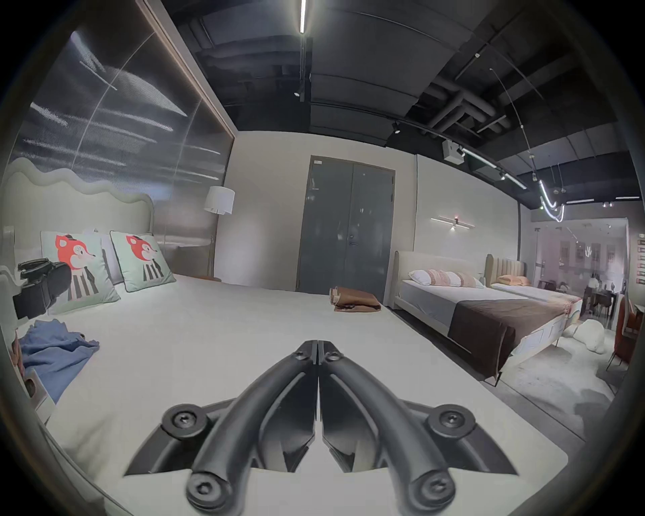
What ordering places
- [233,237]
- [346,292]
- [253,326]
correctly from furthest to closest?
[233,237]
[346,292]
[253,326]

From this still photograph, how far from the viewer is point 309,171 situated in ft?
9.441

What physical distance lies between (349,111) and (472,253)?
353.7cm

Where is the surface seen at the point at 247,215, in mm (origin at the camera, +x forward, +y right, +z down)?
(2821, -1181, -686)

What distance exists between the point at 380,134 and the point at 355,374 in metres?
3.446

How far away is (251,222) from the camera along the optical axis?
111.54 inches

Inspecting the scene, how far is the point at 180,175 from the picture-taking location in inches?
64.34

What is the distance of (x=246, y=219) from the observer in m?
2.822

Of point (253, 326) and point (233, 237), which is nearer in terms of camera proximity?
point (253, 326)

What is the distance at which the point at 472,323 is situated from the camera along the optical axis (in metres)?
1.221

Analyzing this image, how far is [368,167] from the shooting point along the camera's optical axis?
2.951m

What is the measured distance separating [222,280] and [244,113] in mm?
3105

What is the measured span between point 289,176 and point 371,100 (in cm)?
168.3

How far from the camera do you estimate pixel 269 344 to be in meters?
0.570

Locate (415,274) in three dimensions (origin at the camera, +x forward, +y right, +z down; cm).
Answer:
(267.4, 141.0, 24.2)

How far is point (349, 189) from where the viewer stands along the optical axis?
116.18 inches

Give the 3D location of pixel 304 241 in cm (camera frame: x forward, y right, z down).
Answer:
(293.8, -28.5, -27.2)

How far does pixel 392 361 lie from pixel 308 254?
2.502m

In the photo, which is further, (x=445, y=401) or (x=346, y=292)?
(x=346, y=292)

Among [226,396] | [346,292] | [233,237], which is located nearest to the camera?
[226,396]

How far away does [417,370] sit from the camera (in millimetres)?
469

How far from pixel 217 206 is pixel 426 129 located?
122.73 inches

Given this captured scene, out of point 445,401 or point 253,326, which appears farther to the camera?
point 253,326
